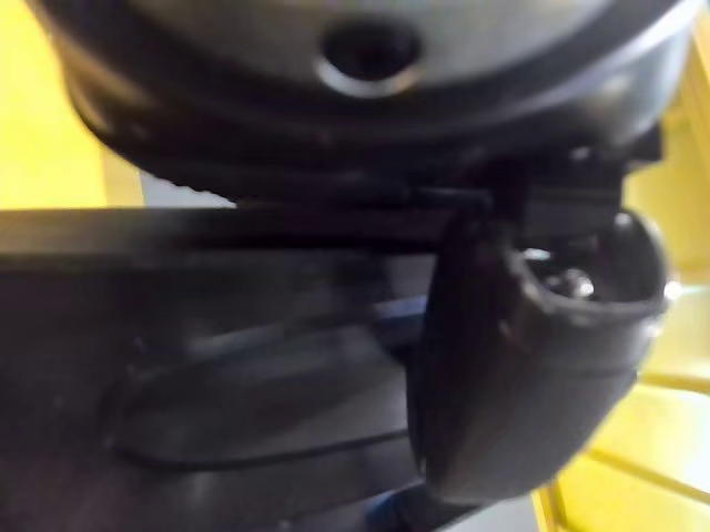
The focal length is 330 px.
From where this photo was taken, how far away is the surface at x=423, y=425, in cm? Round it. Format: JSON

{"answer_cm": 8}

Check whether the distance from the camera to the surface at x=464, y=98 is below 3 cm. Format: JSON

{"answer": false}

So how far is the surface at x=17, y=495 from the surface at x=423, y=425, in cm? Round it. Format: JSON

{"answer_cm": 9}

